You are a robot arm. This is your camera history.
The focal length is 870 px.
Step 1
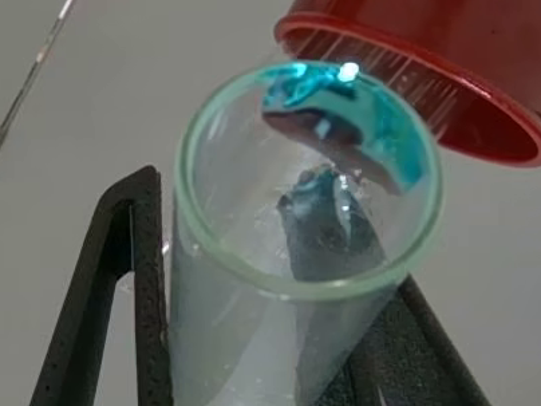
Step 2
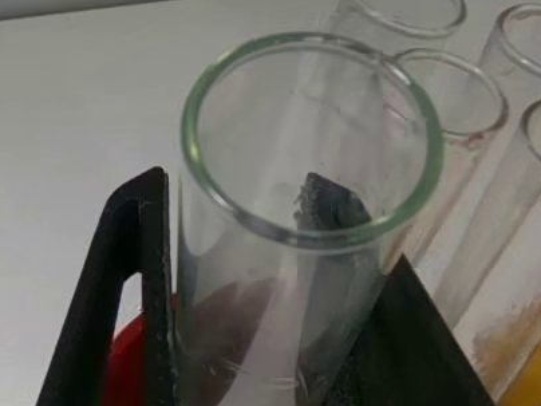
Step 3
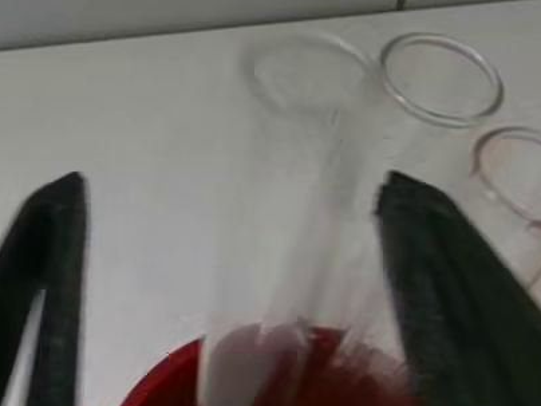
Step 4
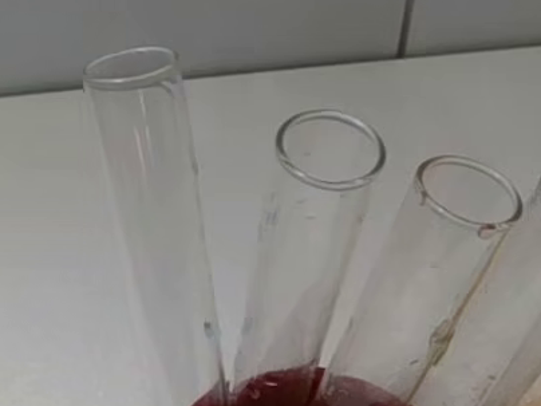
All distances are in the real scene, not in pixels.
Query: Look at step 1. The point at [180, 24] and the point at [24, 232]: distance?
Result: About 132 mm
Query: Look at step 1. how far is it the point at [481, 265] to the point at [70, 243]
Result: About 250 mm
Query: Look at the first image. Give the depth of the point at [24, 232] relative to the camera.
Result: About 425 mm
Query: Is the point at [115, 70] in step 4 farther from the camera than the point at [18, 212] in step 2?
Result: Yes
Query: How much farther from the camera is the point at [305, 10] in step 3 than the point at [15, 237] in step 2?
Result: 53 mm
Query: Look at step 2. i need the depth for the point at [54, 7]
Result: About 365 mm
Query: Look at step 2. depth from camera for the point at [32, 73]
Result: About 352 mm
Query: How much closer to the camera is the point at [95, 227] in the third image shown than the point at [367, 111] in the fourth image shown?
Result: 57 mm
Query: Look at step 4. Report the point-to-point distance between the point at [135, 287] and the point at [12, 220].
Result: About 66 mm
